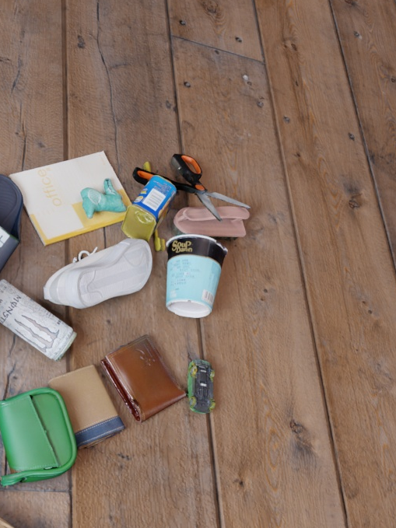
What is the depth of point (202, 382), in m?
1.168
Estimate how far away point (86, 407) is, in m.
1.080
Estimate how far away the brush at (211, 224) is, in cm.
133.5
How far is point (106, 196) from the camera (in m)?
1.260
